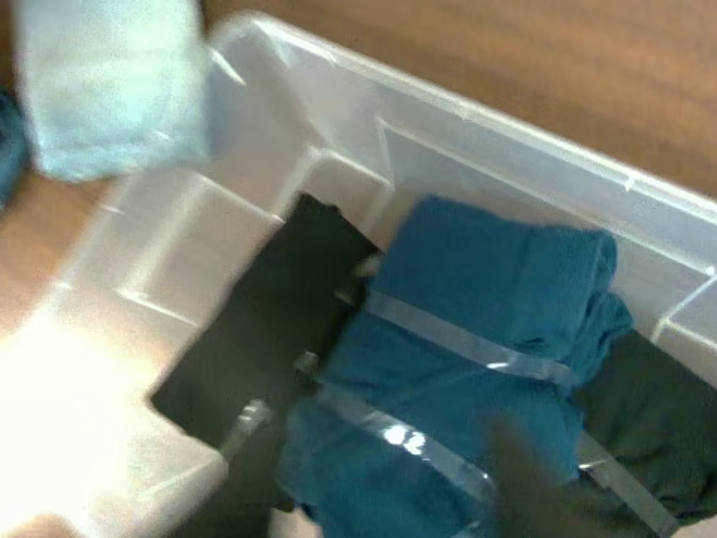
- Point (389, 313) vs point (269, 209): is the first one nearer the camera? Return a boolean.
- true
- Find which of point (93, 438) and point (572, 286) lies farther from the camera.
- point (93, 438)
- What's the camera's distance to point (268, 24)? No need to be exact.
- 270 mm
- is the camera less than 200 mm away from point (575, 79)
Return a boolean.
- false
- Report the depth value at point (75, 275). No need to be exact.
- 277 mm
- Please determine how far apart point (93, 438) and point (389, 313) are. No need to be exact.
- 292 mm
